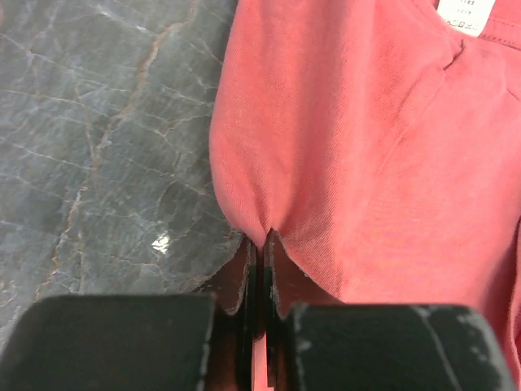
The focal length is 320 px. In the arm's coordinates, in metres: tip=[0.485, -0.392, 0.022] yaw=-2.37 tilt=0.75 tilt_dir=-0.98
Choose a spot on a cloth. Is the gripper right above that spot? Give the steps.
Cloth: at (366, 129)
Going straight down, the gripper lands at: (260, 235)
Error right in the picture ~ 0.049 m
Error up in the picture ~ 0.049 m
Picture right, in the arm's axes = (cos(yaw), sin(yaw)) = (cos(-2.37), sin(-2.37)) = (-0.717, -0.697)
Picture up, in the arm's axes = (-sin(yaw), cos(yaw)) = (0.697, -0.717)
Move = error right * picture right + error up * picture up = 0.049 * (-0.717, -0.697) + 0.049 * (0.697, -0.717) = (-0.001, -0.069) m
New position = tip + move = (0.485, -0.392) + (-0.001, -0.069) = (0.484, -0.461) m
Length of the move = sqrt((-0.001)**2 + (-0.069)**2) = 0.069 m
Lined up (within 0.02 m)? 0.069 >= 0.02, so no
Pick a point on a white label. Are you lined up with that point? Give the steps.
White label: at (467, 15)
Going straight down, the gripper lands at: (260, 235)
Error right in the picture ~ 0.098 m
Error up in the picture ~ 0.102 m
Picture right, in the arm's axes = (cos(yaw), sin(yaw)) = (cos(-2.37), sin(-2.37)) = (-0.717, -0.697)
Picture up, in the arm's axes = (-sin(yaw), cos(yaw)) = (0.697, -0.717)
Move = error right * picture right + error up * picture up = 0.098 * (-0.717, -0.697) + 0.102 * (0.697, -0.717) = (0.001, -0.141) m
New position = tip + move = (0.485, -0.392) + (0.001, -0.141) = (0.486, -0.533) m
Length of the move = sqrt(0.001**2 + (-0.141)**2) = 0.141 m
Lined up (within 0.02 m)? 0.141 >= 0.02, so no
